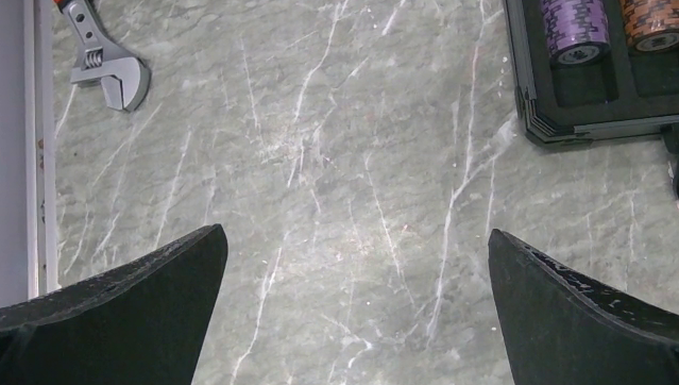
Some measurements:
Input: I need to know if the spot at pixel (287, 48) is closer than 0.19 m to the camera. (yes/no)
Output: no
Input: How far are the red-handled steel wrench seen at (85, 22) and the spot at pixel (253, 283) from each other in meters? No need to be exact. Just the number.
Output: 0.29
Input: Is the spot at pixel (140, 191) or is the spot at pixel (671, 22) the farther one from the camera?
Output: spot at pixel (140, 191)
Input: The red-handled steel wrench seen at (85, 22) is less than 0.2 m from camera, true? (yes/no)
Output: no
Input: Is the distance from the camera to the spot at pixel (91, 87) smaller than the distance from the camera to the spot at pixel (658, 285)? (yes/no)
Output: no
